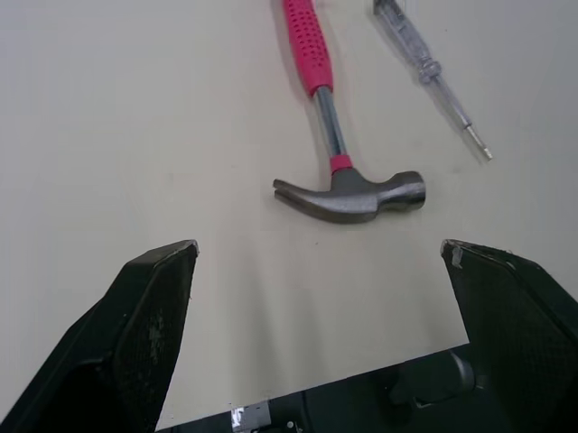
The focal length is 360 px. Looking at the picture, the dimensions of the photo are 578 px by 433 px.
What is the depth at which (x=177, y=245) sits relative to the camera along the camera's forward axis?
3.79 inches

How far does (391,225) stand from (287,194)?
0.183 ft

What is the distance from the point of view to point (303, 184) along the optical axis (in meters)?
0.19

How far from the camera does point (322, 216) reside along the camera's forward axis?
18.4 cm

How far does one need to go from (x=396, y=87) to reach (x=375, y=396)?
0.17 metres

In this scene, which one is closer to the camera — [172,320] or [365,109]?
[172,320]

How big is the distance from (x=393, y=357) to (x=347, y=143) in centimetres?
11.3

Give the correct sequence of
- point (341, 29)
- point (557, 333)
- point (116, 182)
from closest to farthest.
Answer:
point (557, 333)
point (116, 182)
point (341, 29)

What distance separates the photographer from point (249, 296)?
6.83 inches

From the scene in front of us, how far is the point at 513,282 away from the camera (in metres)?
0.07

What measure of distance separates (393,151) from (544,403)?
0.498 feet

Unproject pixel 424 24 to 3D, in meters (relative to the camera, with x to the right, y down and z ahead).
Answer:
(0.085, -0.127, 0.228)

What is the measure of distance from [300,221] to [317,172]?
2.9cm

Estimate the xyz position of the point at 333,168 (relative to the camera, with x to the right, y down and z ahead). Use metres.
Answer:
(0.022, -0.027, 0.189)

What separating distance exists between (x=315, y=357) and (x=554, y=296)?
0.380 ft

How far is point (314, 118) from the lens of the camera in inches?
8.11

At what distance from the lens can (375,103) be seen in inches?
8.20

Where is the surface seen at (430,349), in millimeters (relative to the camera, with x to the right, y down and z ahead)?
(64, 59, 163)

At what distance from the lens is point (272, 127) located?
20.4 cm

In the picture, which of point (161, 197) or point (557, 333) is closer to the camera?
point (557, 333)

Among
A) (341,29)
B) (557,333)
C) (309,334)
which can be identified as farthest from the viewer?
(341,29)

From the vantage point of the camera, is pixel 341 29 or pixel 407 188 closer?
pixel 407 188

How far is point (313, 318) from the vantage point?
0.17 m
